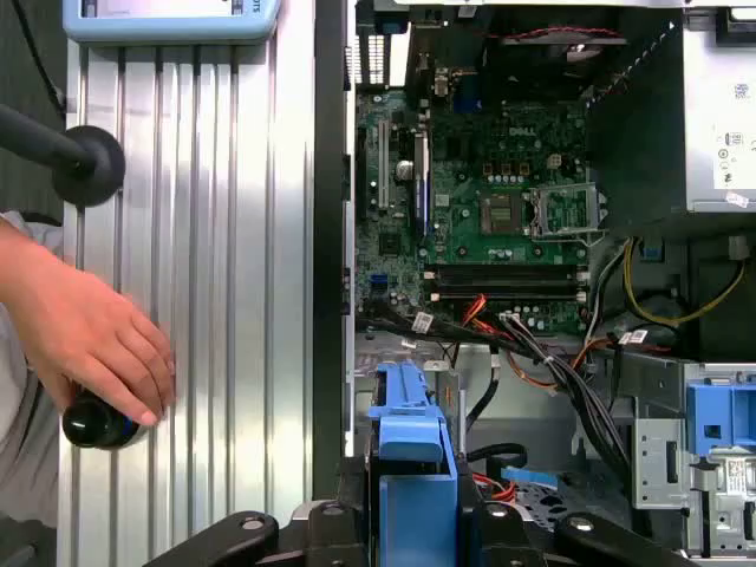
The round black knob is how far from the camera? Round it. ~17in.
